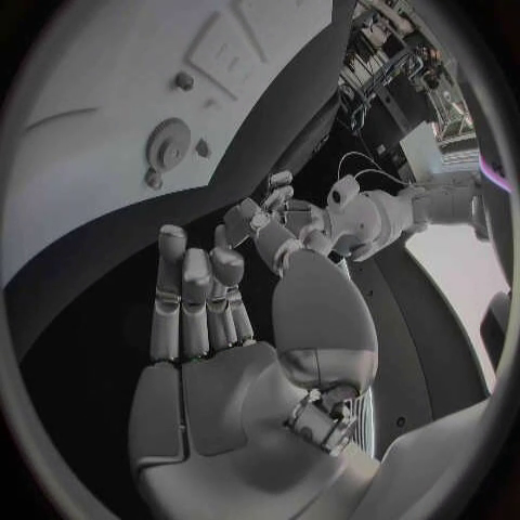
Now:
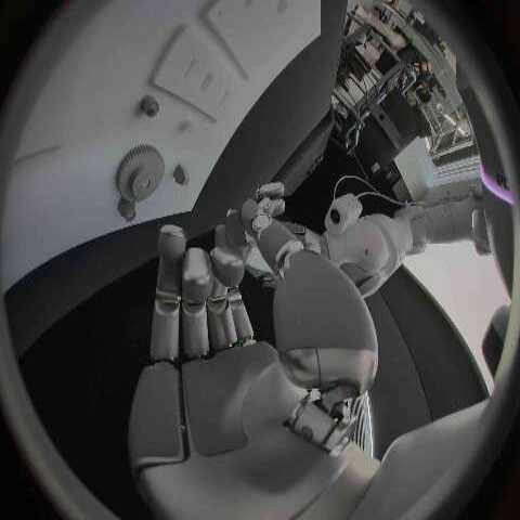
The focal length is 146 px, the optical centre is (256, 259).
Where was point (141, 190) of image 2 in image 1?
[170, 160]
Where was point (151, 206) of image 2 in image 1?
[175, 177]
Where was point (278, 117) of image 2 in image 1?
[290, 97]
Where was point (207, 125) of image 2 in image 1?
[229, 102]
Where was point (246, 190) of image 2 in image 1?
[256, 166]
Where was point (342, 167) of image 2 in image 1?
[348, 146]
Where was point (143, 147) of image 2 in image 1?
[174, 120]
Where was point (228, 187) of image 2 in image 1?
[240, 163]
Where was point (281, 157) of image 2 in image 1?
[289, 135]
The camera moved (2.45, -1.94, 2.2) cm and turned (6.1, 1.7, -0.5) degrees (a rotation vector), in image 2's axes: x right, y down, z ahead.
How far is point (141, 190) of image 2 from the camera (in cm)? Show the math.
Match in image 1: (170, 160)
Lens distortion: too large to triangulate
Depth by eye ≈ 12.8 cm
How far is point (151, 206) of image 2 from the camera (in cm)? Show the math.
Match in image 1: (175, 177)
Lens distortion: too large to triangulate
Depth by eye ≈ 18.7 cm
